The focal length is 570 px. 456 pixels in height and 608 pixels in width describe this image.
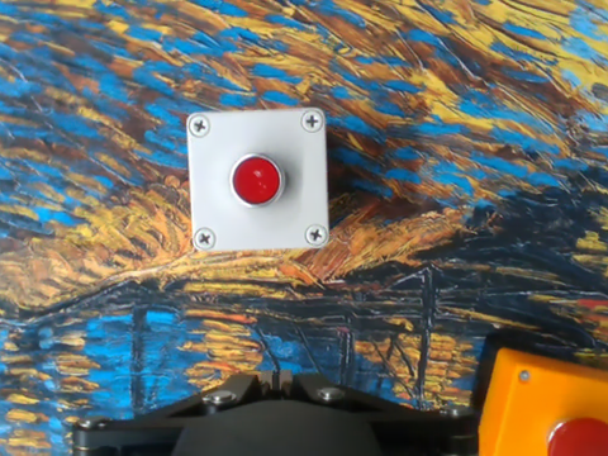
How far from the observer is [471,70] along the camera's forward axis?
0.375 meters

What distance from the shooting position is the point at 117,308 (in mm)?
393

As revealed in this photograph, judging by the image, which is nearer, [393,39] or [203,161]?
[203,161]

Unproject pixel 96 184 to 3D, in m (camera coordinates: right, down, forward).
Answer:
(-0.141, -0.030, 0.387)

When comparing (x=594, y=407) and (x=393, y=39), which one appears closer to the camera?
(x=594, y=407)

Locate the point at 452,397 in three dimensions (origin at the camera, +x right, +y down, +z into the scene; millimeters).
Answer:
(100, 114, 391)

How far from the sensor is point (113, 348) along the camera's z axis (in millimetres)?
395

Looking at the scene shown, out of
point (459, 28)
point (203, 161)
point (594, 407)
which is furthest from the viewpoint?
point (459, 28)

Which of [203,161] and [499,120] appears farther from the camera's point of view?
[499,120]

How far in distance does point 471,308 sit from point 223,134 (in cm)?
20.4

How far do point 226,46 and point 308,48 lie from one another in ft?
0.179

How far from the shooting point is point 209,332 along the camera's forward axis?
0.392 metres

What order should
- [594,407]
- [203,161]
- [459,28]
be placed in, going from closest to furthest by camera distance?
[203,161] → [594,407] → [459,28]

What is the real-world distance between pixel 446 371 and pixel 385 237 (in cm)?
9.9

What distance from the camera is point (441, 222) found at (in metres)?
0.383

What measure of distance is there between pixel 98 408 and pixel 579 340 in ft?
1.081

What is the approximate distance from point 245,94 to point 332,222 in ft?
0.340

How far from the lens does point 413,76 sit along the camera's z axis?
1.235ft

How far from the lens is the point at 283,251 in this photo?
0.387 meters

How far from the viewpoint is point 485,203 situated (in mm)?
382

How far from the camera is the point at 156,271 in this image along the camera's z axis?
0.390m

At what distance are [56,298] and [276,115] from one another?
0.212 metres

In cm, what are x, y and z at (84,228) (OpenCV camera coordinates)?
(-15.1, 0.0, 38.9)
